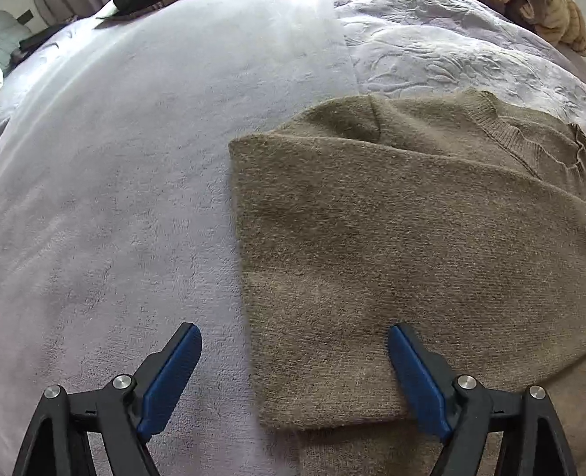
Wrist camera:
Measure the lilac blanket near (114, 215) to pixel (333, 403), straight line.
Approx. 168 mm.
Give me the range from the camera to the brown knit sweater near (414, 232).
Approx. 126 mm.
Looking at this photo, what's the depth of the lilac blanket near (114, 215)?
Approx. 152 mm.
